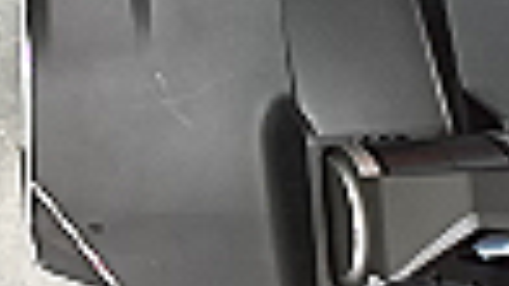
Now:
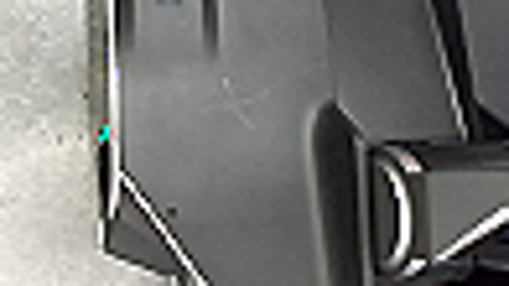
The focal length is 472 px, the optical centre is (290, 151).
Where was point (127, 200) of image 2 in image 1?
[43, 214]
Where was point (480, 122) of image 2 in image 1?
[466, 110]
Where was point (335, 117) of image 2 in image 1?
[287, 112]
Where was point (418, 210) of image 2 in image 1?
[372, 220]
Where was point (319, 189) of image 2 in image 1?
[270, 196]
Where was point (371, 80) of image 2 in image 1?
[339, 68]
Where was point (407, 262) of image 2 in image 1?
[366, 279]
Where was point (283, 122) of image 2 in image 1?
[227, 119]
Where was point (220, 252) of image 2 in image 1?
[152, 272]
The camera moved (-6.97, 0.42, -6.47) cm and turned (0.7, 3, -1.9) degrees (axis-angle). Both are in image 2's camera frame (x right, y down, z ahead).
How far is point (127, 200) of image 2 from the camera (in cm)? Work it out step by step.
Same point in image 1: (43, 214)
Lens distortion: small
Corrected for the turn = (43, 214) rotated by (-0.7, -3, 1.9) degrees = (8, 213)
Disparity in x = 8 - 127 = -119 px
Pixels from centre = 8 - 290 = -282 px
Depth = (focal length * move right - pixels from centre * move ahead) / disparity = (472 * (-6.97) - (-282) * (-6.47)) / (-119) = (-3289.84 - 1824.54) / (-119) = -5114.38 / (-119) = 43.0 cm
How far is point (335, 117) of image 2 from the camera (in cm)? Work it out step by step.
Same point in image 1: (287, 112)
Lens distortion: small
Corrected for the turn = (287, 112) rotated by (-0.7, -3, 1.9) degrees = (263, 117)
Disparity in x = 263 - 335 = -72 px
Pixels from centre = 263 - 290 = -27 px
Depth = (focal length * move right - pixels from centre * move ahead) / disparity = (472 * (-6.97) - (-27) * (-6.47)) / (-72) = (-3289.84 - 174.69) / (-72) = -3464.53 / (-72) = 48.1 cm
